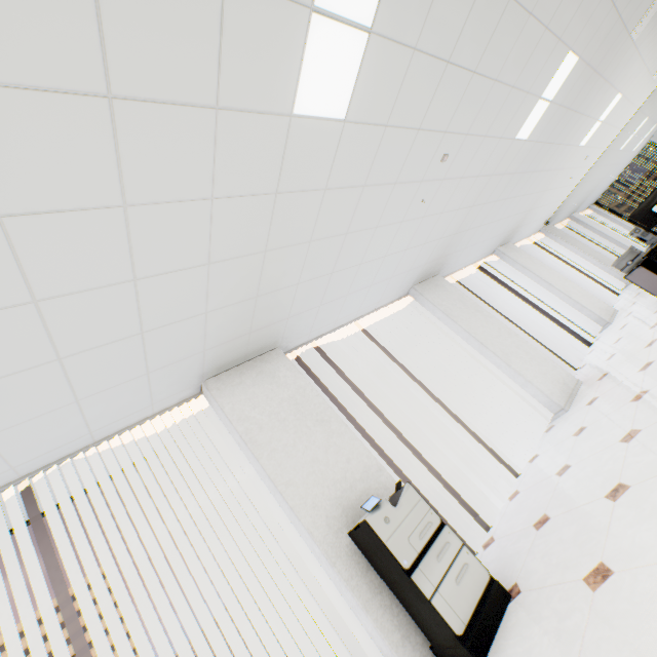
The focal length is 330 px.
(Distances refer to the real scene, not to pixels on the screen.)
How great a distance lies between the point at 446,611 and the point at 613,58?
7538 millimetres

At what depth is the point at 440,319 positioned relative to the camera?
226 inches

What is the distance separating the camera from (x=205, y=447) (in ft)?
12.7

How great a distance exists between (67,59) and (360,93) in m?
1.71

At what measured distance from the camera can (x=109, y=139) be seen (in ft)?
4.94

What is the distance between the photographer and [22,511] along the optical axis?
9.39ft

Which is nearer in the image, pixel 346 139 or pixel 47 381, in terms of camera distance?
pixel 47 381

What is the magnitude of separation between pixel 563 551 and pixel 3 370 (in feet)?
12.4

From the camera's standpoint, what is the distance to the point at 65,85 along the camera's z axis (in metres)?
1.29

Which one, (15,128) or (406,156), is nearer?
(15,128)

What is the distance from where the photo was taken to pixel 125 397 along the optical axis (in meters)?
2.77

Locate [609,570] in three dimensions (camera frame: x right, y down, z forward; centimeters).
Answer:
(158, 136, 185)

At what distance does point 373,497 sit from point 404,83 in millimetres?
3227

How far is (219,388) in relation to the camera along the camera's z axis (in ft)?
11.2

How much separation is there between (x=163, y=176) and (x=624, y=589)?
322 cm

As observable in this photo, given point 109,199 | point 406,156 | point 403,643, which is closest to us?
point 109,199

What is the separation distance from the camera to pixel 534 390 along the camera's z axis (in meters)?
5.01

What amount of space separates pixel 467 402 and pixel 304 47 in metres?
5.51

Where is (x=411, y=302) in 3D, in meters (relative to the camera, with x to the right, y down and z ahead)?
(1.52, -0.48, 6.06)

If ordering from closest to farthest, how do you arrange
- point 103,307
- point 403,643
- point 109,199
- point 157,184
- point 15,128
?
point 15,128 < point 109,199 < point 157,184 < point 103,307 < point 403,643

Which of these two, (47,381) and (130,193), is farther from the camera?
(47,381)

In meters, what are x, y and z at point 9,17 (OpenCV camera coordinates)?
(-1.07, -1.04, 1.10)

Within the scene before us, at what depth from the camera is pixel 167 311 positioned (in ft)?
8.00
